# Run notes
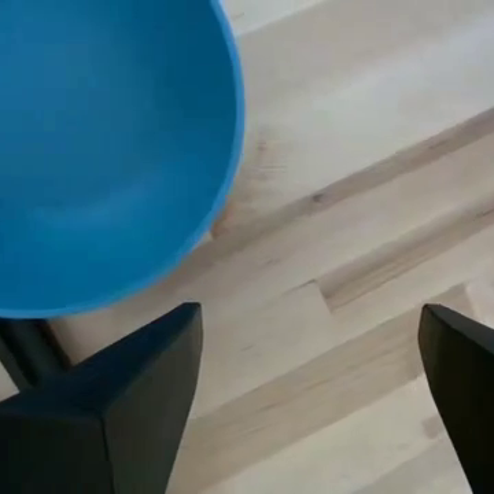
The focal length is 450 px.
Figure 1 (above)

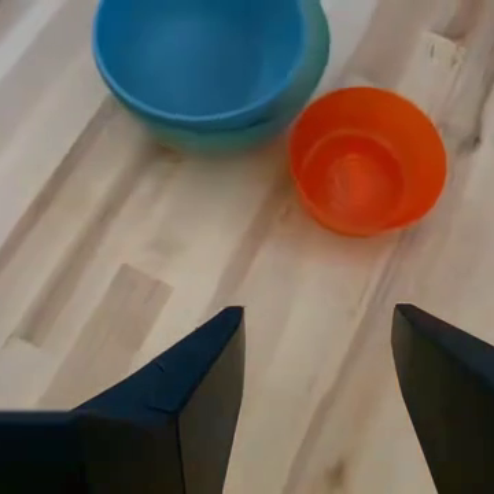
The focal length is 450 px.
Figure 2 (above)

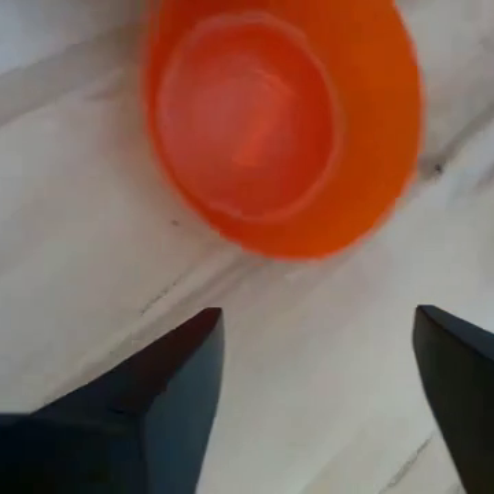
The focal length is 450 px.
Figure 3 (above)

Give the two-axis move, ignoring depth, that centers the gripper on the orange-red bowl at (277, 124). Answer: It needs 1 centimeter left and 4 centimeters up.
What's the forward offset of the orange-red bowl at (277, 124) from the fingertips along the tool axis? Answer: 11 centimeters forward.
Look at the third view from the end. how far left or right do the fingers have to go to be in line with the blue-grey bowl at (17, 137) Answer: 13 centimeters left, approximately.
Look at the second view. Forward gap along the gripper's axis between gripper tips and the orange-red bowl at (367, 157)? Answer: I'd say 28 centimeters.
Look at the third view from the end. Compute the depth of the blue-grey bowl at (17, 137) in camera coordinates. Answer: Around 21 centimeters.
